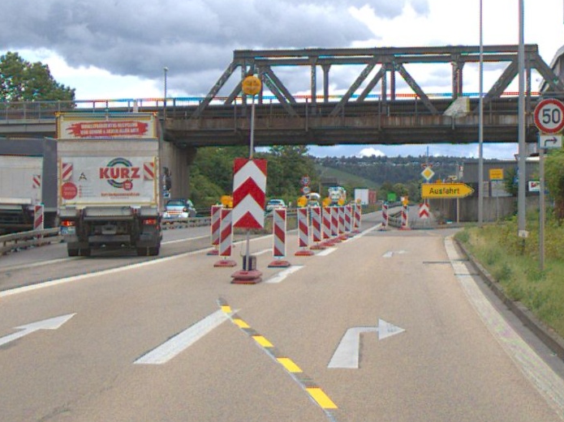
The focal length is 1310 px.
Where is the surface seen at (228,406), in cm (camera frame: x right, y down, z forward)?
(-40, 139, 983)

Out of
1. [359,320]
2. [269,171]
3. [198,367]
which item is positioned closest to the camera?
[198,367]

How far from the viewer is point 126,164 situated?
32.8m

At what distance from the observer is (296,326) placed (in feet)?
52.4

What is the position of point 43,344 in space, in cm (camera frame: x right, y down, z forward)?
(-249, 134, 1389)

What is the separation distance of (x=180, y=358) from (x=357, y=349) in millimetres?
1953

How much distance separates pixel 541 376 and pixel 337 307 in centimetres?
735

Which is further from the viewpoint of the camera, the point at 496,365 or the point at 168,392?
the point at 496,365

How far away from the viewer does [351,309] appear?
18397mm

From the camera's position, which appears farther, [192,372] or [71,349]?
[71,349]

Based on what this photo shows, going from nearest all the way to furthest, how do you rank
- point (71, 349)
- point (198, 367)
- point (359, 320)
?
1. point (198, 367)
2. point (71, 349)
3. point (359, 320)

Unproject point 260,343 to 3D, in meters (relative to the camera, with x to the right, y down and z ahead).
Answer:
(-0.23, 1.35, 14.03)

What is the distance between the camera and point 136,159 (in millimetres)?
32805

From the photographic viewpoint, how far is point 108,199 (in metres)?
32.8

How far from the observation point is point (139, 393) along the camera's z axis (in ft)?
34.1

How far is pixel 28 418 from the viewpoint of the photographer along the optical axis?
930cm

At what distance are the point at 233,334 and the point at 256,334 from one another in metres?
0.28

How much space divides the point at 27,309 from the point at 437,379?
8415 millimetres

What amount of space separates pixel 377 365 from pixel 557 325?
317 cm

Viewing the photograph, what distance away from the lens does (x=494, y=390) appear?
419 inches

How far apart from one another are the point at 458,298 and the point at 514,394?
10.2m

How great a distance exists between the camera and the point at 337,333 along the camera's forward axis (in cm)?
1511

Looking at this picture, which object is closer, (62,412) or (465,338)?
(62,412)
